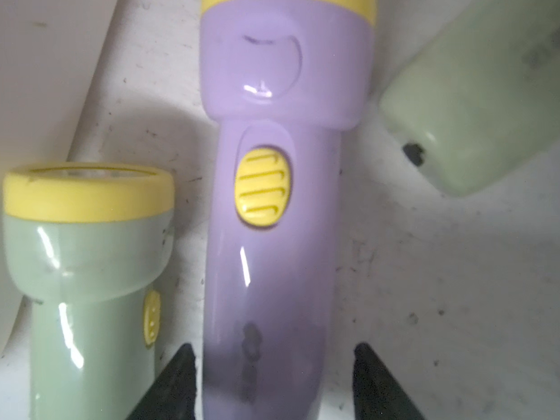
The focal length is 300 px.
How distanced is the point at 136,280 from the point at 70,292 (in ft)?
0.053

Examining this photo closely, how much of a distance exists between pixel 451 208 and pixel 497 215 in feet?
0.044

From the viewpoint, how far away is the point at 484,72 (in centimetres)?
6.1

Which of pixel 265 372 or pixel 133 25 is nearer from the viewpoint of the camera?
pixel 265 372

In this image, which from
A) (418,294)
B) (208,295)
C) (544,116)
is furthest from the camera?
(418,294)

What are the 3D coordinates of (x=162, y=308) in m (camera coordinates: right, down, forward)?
(-0.047, 0.037, 0.125)

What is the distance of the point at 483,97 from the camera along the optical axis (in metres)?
0.062

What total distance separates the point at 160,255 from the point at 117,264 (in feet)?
0.046

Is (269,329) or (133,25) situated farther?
(133,25)

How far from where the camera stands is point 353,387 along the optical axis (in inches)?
3.96

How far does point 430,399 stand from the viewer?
0.357 ft

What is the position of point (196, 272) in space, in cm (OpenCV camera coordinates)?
(-3.2, 2.2, 11.9)

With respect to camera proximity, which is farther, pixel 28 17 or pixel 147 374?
pixel 147 374

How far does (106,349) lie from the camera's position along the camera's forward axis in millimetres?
92

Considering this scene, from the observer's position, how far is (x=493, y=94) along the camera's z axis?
0.061 m

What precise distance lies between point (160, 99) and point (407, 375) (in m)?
0.128

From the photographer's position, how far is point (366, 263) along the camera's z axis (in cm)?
10.7

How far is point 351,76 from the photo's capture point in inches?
2.63

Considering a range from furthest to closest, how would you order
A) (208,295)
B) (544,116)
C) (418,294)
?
(418,294) > (208,295) > (544,116)

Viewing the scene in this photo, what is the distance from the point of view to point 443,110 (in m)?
0.065

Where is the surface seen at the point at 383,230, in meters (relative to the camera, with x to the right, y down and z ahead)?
(0.035, 0.006, 0.105)

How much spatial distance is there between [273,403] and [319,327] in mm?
20

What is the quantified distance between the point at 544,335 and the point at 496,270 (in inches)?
0.92
